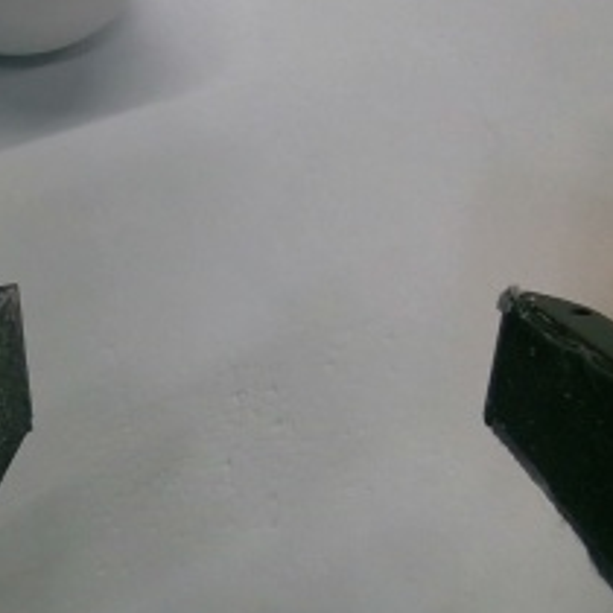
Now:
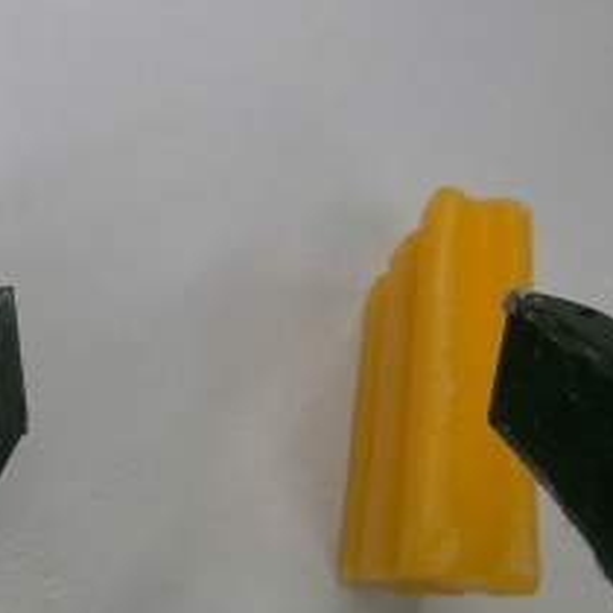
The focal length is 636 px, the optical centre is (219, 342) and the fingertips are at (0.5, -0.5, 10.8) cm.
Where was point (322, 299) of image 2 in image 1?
[598, 207]
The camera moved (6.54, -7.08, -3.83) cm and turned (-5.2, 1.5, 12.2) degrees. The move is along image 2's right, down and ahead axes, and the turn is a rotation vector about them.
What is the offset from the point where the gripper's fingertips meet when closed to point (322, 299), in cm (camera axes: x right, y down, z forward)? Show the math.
In image 1: (598, 207)
Lens distortion: small
Corrected for the turn = (598, 207) rotated by (5.2, -1.5, -12.2) degrees = (543, 71)
Disparity in y = 71 − 299 = -228 px
Pixels from centre = 71 − 342 = -271 px
Depth = (focal length × move down − pixels from centre × move ahead) ÷ disparity = (636 × (-7.08) − (-271) × (-3.83)) ÷ (-228) = (-4502.88 − 1037.93) ÷ (-228) = -5540.81 ÷ (-228) = 24.3 cm
Right of the camera = (x − centre x) × depth ÷ focal length = (322 − 219) × 24.3 ÷ 636 = 3.9 cm
Down from the camera = (y − centre y) × depth ÷ focal length = (299 − 342) × 24.3 ÷ 636 = -1.6 cm
Offset = (right, down, depth) − fingertips = (3.9, -1.6, 24.3) − (0.5, -0.5, 10.8) = (3.4, -1.1, 13.5) cm
Between the fingers? no
